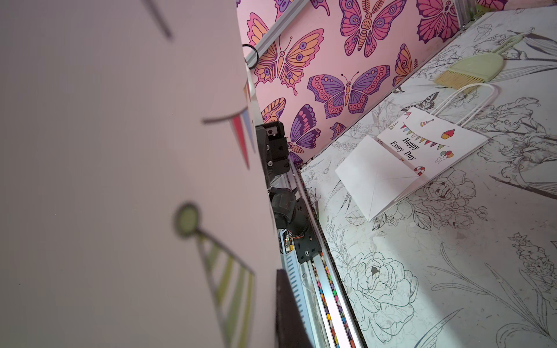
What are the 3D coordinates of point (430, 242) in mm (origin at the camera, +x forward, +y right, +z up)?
(355, 285, -121)

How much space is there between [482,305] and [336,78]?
2.093 feet

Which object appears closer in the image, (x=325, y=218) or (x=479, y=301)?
(x=479, y=301)

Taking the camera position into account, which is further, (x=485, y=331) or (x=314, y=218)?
(x=314, y=218)

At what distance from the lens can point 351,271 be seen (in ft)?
1.388

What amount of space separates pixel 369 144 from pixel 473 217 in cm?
28.0

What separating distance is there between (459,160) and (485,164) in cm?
3.7

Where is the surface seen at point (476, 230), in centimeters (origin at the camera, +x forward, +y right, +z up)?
(32.1, 33.5, -9.1)

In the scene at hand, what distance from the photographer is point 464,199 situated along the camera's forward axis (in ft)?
1.164

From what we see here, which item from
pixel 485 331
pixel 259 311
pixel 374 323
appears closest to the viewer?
pixel 259 311

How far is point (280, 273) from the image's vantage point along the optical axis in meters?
0.088

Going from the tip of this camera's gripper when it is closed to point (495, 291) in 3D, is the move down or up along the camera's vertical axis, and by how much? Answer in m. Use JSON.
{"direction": "down", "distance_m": 0.107}

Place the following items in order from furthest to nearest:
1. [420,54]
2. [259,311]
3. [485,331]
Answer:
[420,54] > [485,331] > [259,311]

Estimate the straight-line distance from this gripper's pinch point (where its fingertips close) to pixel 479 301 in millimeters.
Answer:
367

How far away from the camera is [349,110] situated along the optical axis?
753 mm

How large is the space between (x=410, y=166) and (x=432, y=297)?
0.846ft

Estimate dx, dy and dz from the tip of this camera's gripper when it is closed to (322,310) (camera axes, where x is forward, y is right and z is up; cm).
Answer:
(32.2, 10.4, -22.7)

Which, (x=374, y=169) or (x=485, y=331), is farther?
(x=374, y=169)

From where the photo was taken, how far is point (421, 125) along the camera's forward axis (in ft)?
1.635

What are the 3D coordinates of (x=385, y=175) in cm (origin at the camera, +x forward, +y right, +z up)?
(47.4, 27.0, -1.0)

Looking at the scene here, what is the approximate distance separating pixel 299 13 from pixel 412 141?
46.8cm

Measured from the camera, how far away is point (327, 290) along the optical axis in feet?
1.426

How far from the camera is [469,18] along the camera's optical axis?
620 mm

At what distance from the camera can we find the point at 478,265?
0.298 m

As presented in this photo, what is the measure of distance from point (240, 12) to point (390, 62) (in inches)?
20.65

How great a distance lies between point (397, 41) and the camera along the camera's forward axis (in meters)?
0.653

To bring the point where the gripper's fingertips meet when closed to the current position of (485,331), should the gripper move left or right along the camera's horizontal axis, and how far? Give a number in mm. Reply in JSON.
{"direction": "right", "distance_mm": 282}
